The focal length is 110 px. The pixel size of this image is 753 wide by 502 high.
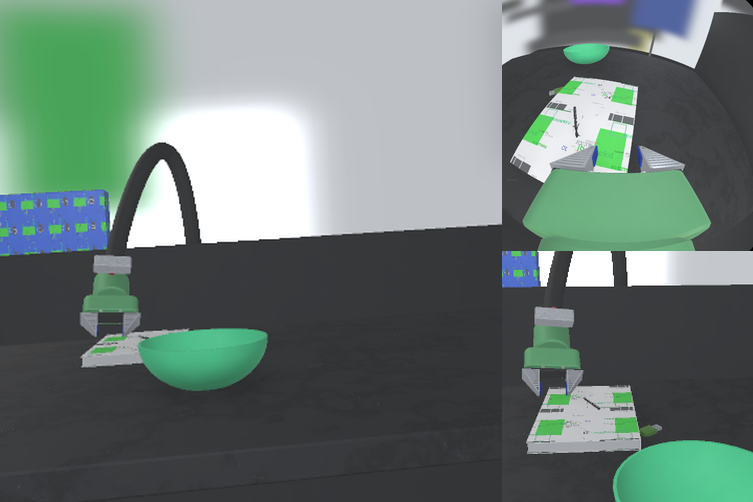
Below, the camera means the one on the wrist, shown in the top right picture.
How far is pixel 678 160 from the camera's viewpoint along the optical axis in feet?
0.486

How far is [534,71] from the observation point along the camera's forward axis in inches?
10.20

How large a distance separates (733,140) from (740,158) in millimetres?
56

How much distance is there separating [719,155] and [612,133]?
0.698 feet

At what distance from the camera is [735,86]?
9.77 inches

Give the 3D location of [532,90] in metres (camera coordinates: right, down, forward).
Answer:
(-0.228, -0.086, 0.193)

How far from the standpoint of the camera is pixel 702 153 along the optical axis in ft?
0.537

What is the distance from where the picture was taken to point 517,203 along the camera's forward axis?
6.3 centimetres

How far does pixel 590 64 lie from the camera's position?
0.311 metres

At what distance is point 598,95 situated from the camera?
18.4cm

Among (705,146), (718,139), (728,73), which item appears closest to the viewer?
(705,146)

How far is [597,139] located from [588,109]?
55 millimetres

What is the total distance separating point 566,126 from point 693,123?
0.235 metres

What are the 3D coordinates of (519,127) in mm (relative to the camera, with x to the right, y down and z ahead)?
(-185, 4, 128)

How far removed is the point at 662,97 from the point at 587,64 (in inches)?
9.89

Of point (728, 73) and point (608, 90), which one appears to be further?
point (728, 73)

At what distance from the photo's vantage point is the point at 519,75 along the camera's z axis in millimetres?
242

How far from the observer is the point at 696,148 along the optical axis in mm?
168

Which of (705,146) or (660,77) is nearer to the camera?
(705,146)

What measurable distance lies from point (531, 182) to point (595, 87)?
0.621ft

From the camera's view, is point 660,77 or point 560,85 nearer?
point 560,85

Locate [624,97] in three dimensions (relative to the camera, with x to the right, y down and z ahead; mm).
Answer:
(-5, -50, 194)

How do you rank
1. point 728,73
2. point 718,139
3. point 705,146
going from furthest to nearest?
point 728,73 > point 718,139 > point 705,146
